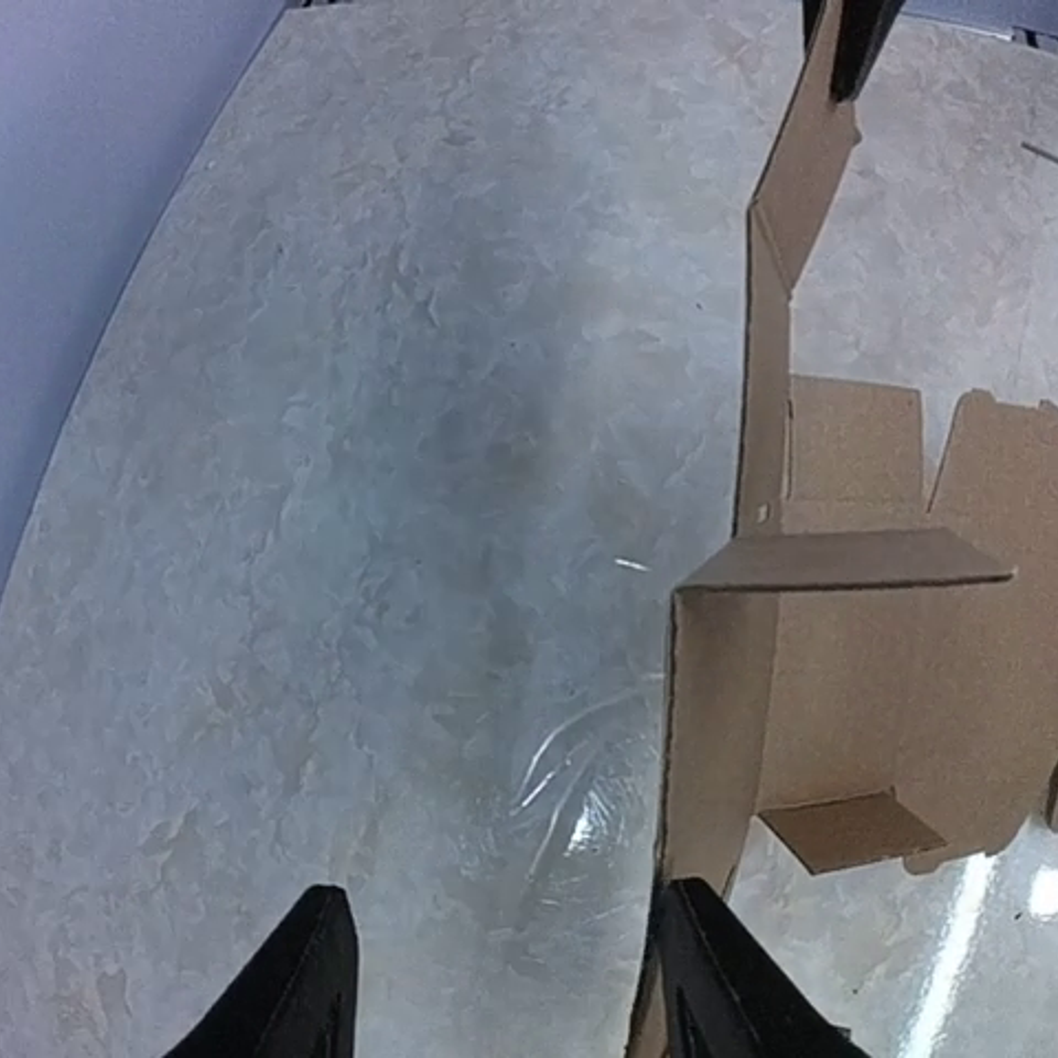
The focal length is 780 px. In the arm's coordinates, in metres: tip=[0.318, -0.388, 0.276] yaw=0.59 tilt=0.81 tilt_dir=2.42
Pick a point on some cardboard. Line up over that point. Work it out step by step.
Cardboard: at (907, 660)
Spot straight below the gripper: (658, 815)
Error right in the picture ≈ 0.104 m
Error up in the picture ≈ 0.052 m
Picture right, in the arm's axes = (cos(yaw), sin(yaw)) = (cos(0.59), sin(0.59)) = (0.831, 0.556)
Picture up, in the arm's axes = (-sin(yaw), cos(yaw)) = (-0.556, 0.831)
Move = error right × picture right + error up × picture up = 0.104 × (0.831, 0.556) + 0.052 × (-0.556, 0.831) = (0.058, 0.101) m
New position = tip + move = (0.318, -0.388) + (0.058, 0.101) = (0.376, -0.287) m
Distance to move = √(0.058² + 0.101²) = 0.116 m
Already lined up (within 0.02 m)? 0.116 ≥ 0.02, so no
